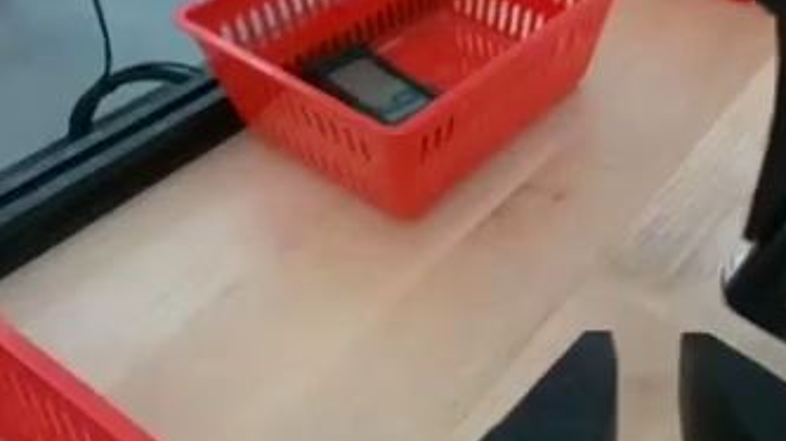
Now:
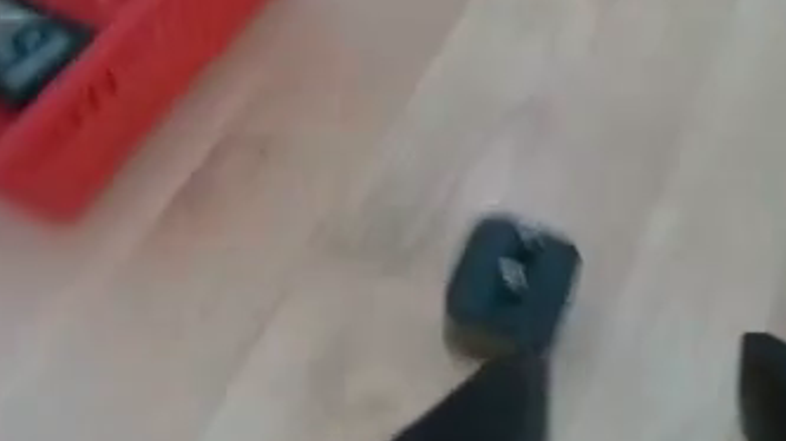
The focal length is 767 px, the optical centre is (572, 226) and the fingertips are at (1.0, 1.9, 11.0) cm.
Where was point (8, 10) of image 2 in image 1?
[391, 80]
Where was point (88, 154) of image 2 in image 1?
[432, 175]
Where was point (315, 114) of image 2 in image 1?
[596, 177]
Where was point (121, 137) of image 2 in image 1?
[453, 171]
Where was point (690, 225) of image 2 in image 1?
out of view
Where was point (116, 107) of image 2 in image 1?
[453, 147]
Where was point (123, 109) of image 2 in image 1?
[458, 150]
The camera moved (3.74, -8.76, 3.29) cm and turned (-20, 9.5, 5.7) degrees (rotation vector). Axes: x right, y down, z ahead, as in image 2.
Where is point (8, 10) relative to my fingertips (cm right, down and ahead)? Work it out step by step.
In image 1: (391, 80)
Lens distortion: small
Corrected for the turn = (391, 80) rotated by (20, -9.5, -5.7) degrees = (179, -220)
Disparity in y = -220 - 10 = -230 px
Pixels from centre = -220 - 226 = -446 px
Depth = (focal length * move down - pixels from centre * move ahead) / disparity = (767 * (-8.76) - (-446) * 3.29) / (-230) = (-6718.92 - (-1467.34)) / (-230) = -5251.58 / (-230) = 22.8 cm
Right of the camera ≈ -17.0 cm
Down from the camera ≈ -6.5 cm
From the fingertips = (right, down, depth) - fingertips = (-17.0, -6.5, 22.8) - (1.0, 1.9, 11.0) = (-18.0, -8.4, 11.8) cm
Between the fingers? no
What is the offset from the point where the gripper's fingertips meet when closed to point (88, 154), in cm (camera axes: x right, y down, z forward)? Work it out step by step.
In image 1: (432, 175)
Lens distortion: small
Corrected for the turn = (432, 175) rotated by (20, -9.5, -5.7) degrees = (255, -99)
Disparity in y = -99 - 154 = -253 px
Pixels from centre = -99 - 226 = -325 px
Depth = (focal length * move down - pixels from centre * move ahead) / disparity = (767 * (-8.76) - (-325) * 3.29) / (-253) = (-6718.92 - (-1069.25)) / (-253) = -5649.67 / (-253) = 22.3 cm
Right of the camera = (x - centre x) * depth / focal length = (88 - 572) * 22.3 / 767 = -14.1 cm
Down from the camera = (y - centre y) * depth / focal length = (154 - 226) * 22.3 / 767 = -2.1 cm
From the fingertips = (right, down, depth) - fingertips = (-14.1, -2.1, 22.3) - (1.0, 1.9, 11.0) = (-15.1, -4.0, 11.3) cm
Between the fingers? no
